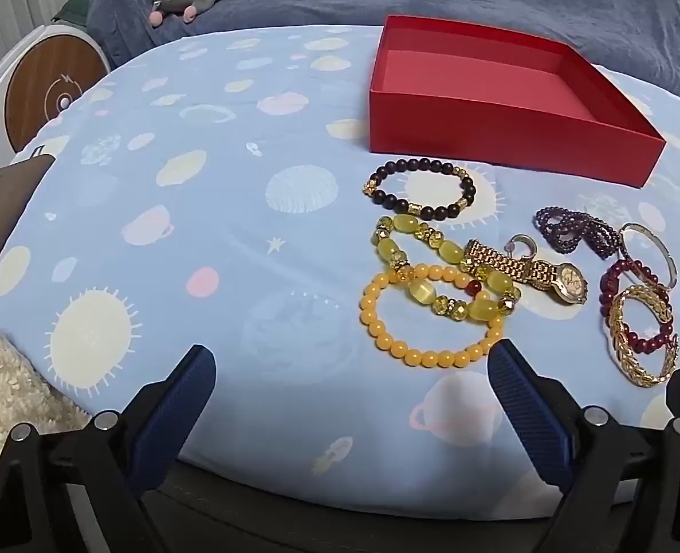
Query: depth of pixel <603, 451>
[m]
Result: 0.051 metres from the camera.
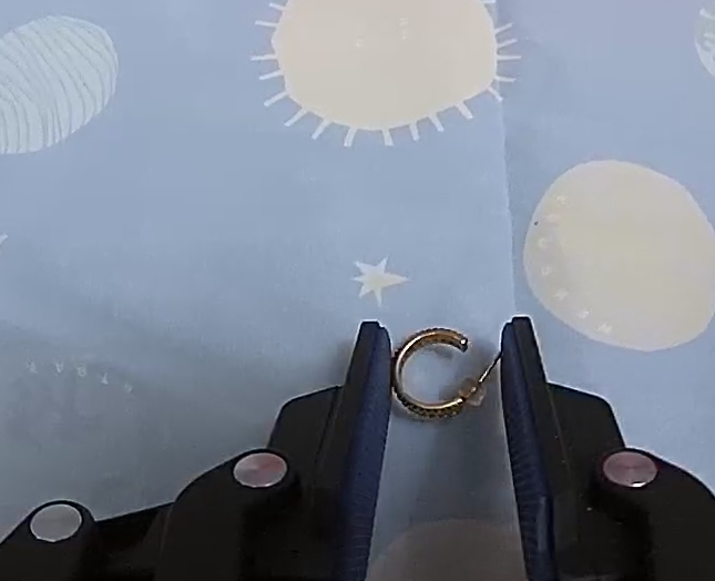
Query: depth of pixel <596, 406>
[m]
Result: 0.094 metres from the camera.
